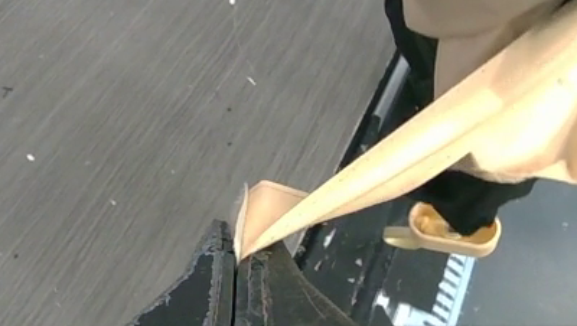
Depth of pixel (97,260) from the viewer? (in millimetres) Approximately 397 millimetres.
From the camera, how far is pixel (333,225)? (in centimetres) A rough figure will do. Approximately 48 centimetres.
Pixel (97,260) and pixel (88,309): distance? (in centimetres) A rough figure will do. Approximately 3 centimetres.
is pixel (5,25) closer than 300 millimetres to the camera Nope.
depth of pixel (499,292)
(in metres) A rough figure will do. Approximately 0.52 metres.
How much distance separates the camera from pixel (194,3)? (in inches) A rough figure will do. Approximately 21 inches.
